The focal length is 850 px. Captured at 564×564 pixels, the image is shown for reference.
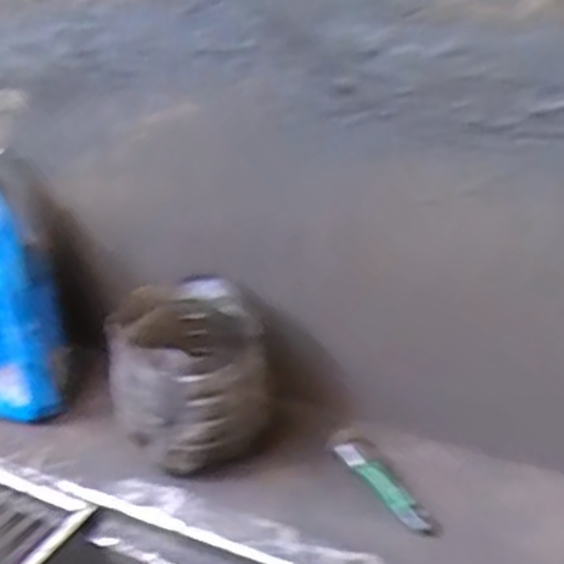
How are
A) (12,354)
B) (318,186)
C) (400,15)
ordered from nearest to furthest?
1. (400,15)
2. (318,186)
3. (12,354)

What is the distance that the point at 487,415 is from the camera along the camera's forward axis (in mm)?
852

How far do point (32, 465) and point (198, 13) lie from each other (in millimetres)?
524

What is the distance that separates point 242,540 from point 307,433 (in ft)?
0.506

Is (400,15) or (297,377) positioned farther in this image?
(297,377)

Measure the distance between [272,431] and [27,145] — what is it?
17.97 inches

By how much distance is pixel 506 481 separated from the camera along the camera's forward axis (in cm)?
84.2

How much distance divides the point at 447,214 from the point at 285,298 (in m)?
0.200

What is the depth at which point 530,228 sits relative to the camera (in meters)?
0.772

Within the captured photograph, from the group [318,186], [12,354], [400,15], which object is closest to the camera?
[400,15]

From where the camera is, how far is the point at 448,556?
2.588ft

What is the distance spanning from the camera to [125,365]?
89.8 cm

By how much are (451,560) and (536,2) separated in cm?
49.6

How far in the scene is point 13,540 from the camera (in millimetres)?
855

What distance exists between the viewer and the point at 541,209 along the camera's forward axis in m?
0.761

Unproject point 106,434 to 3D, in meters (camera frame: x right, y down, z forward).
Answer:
(-0.201, 0.175, 0.958)

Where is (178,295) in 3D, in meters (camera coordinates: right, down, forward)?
(-0.118, 0.015, 0.956)

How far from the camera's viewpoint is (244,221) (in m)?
0.919

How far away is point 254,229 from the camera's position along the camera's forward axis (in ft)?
3.002

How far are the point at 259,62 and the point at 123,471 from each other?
458 mm

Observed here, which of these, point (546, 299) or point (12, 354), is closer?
point (546, 299)

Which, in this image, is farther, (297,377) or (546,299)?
(297,377)

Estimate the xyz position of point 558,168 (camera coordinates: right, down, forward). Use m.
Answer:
(0.238, -0.098, 0.741)
